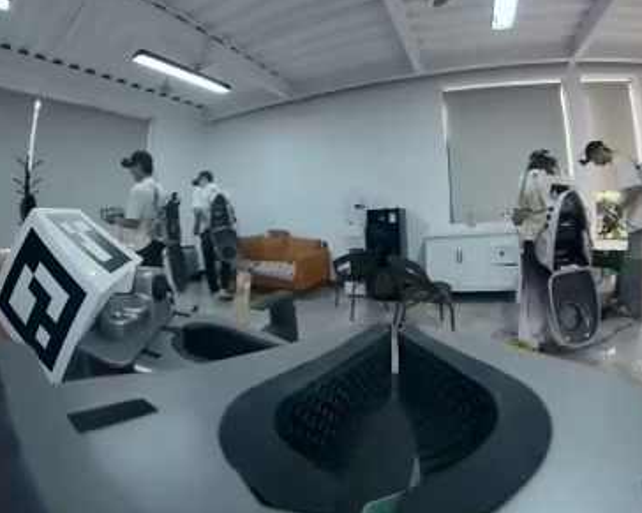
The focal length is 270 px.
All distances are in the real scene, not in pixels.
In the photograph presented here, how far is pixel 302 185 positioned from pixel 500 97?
9.357 feet

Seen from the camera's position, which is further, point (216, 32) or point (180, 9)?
point (216, 32)

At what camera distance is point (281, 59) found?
2620mm

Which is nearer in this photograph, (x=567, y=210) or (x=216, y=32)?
(x=567, y=210)

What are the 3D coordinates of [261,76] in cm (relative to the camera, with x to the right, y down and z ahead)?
(-83.4, -209.4, 282.7)

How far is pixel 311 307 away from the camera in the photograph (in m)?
3.004

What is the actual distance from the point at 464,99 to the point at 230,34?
276.5 cm

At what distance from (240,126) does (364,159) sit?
7.134 ft

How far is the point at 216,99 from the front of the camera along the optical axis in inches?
150.09

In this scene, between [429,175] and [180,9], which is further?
[429,175]

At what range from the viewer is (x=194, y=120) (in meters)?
4.073

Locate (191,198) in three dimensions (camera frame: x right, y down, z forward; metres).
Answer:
(-2.136, -0.857, 4.310)

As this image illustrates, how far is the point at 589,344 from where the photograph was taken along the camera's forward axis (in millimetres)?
1277

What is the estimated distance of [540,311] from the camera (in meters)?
1.309

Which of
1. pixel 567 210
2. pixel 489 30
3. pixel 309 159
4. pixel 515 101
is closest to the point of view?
pixel 567 210

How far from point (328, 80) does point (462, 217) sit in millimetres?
2489

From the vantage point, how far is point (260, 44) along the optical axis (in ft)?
7.670

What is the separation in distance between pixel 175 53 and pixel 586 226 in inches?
161.08

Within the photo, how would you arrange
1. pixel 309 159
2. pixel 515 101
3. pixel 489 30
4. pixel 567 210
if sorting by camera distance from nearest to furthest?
pixel 567 210 → pixel 489 30 → pixel 515 101 → pixel 309 159

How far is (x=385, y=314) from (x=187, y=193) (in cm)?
357.1

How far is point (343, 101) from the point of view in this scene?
3149 mm

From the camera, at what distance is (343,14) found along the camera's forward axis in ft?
5.874

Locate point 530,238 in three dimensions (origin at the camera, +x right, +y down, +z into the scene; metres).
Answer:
(1.260, -0.051, 1.308)
